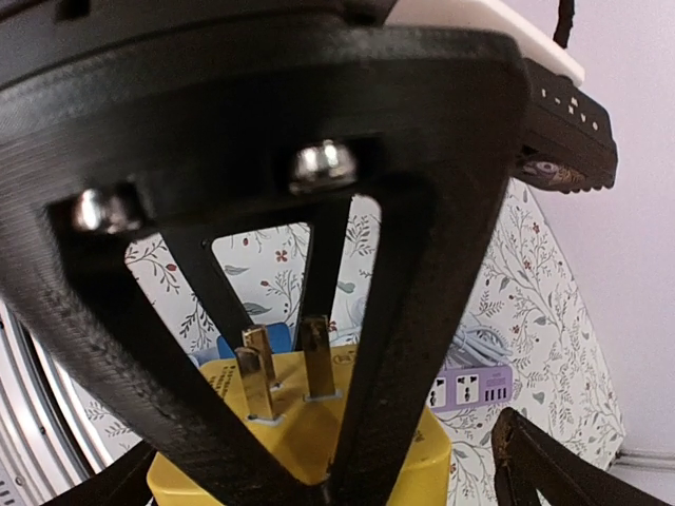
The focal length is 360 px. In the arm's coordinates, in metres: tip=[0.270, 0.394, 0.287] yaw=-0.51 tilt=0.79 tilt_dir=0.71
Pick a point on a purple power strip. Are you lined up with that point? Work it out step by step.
Purple power strip: pixel (460, 389)
Spot straight below the gripper: (343, 436)
Gap right in the image ≈ 0.229 m
Gap up in the image ≈ -0.021 m (measured in the arm's xy plane; from this camera angle, the point appears above the landing spot)
Image right, in the arm's axes = (cos(yaw), sin(yaw)) = (cos(-0.51), sin(-0.51)) = (0.873, -0.488)
Image up, in the arm's axes = (-sin(yaw), cos(yaw)) = (0.488, 0.873)
Move = gap right × image right + gap up × image up = 0.229 × (0.873, -0.488) + (-0.021) × (0.488, 0.873) = (0.190, -0.130) m
New position = tip + move = (0.270, 0.394) + (0.190, -0.130) = (0.460, 0.264) m
Length of the move = √(0.190² + (-0.130)²) = 0.230 m
Lined up (within 0.02 m)? 0.230 ≥ 0.02, so no
